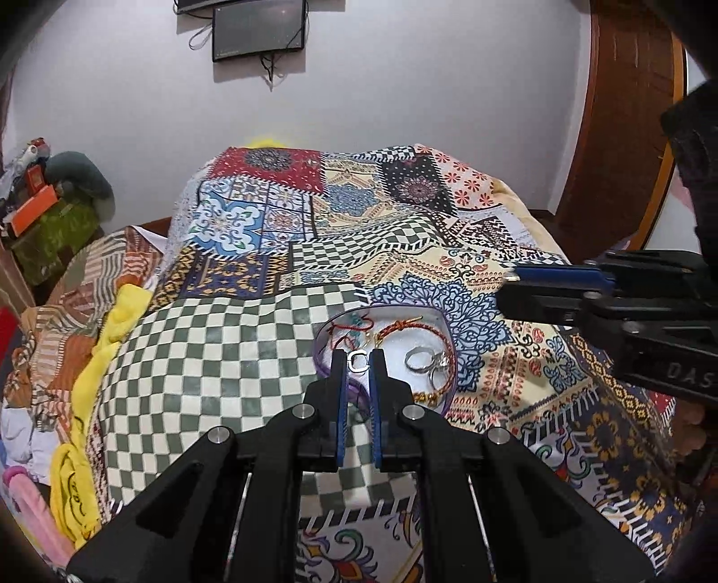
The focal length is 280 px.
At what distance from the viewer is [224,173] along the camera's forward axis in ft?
1.48

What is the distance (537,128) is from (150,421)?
2143 millimetres

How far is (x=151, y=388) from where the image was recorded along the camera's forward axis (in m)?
0.15

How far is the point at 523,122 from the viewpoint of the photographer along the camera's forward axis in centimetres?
129.4

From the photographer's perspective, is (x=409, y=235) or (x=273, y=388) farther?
(x=409, y=235)

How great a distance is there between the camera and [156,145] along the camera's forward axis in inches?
36.42

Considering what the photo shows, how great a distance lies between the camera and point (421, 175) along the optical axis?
0.62 m

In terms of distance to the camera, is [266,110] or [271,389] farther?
[266,110]

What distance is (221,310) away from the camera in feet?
0.70

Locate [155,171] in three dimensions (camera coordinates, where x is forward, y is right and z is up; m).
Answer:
(1.005, -1.015, 0.587)

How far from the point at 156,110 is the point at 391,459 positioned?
1.49m

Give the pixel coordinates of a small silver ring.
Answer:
[358, 361]

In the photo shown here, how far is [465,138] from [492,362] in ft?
5.11

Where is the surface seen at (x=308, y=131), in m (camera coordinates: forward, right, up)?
(1.142, -0.239, 0.750)

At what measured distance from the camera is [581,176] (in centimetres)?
136.8

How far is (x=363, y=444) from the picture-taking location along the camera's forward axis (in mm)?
162

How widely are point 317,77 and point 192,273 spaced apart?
45.67 inches

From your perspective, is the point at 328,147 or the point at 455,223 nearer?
the point at 455,223
